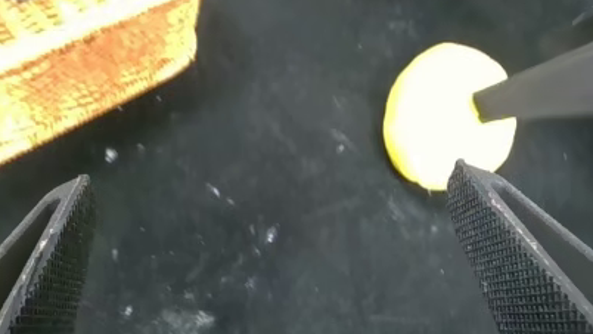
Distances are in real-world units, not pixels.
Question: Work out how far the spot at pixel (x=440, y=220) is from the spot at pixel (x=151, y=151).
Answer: Roughly 16.2 centimeters

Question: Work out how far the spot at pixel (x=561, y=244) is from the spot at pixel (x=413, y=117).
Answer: Roughly 15.9 centimeters

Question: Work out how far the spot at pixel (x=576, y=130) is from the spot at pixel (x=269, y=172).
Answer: Roughly 21.7 centimeters

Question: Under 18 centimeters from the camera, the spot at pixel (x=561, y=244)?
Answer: Yes

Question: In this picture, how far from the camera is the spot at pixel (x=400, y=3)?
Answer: Roughly 34.8 centimeters

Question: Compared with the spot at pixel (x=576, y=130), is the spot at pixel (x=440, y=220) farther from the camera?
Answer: No

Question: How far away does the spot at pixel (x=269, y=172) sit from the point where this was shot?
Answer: Roughly 25.4 centimeters

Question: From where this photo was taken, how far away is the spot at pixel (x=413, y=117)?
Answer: Roughly 24.9 centimeters

